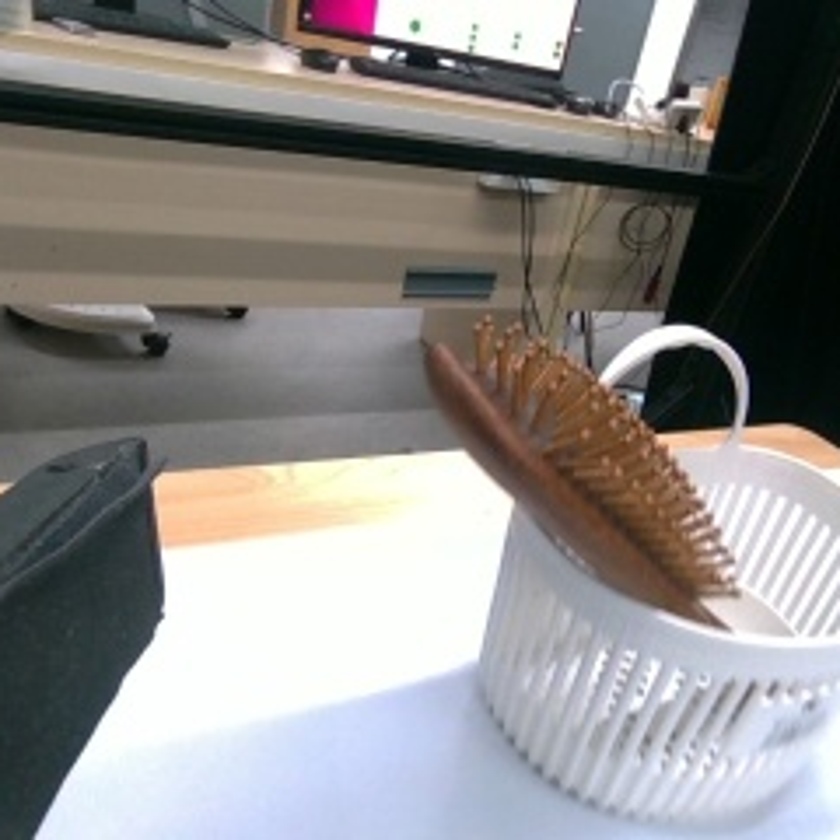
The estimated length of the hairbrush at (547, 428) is 11.0 centimetres.
